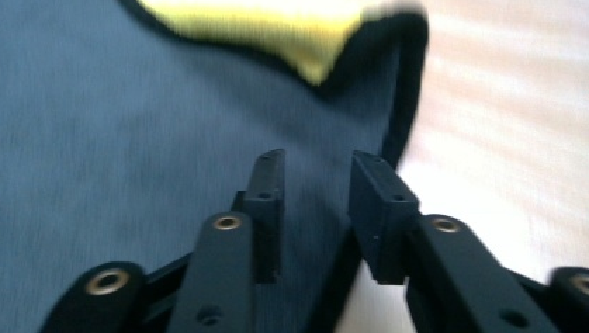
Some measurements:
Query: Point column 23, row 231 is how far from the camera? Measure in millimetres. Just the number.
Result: 110
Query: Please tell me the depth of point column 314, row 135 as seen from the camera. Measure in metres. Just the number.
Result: 0.132
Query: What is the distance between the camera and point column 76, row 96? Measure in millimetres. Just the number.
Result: 159
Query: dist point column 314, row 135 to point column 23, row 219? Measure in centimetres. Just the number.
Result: 11.7
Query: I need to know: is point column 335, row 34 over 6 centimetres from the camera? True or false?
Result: true
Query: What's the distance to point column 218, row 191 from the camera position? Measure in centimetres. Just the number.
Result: 11.8
